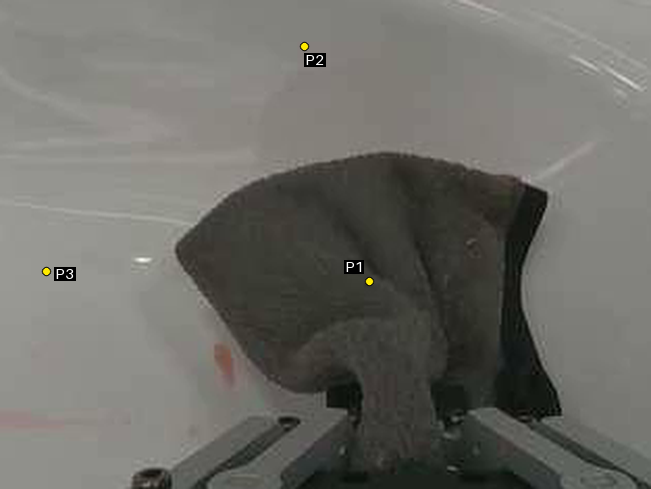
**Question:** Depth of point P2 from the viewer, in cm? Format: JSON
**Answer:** {"result_cm": 25.2}

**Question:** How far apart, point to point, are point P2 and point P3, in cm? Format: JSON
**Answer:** {"result_cm": 11.6}

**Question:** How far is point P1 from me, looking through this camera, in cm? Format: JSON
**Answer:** {"result_cm": 20.4}

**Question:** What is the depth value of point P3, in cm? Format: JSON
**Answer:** {"result_cm": 27.7}

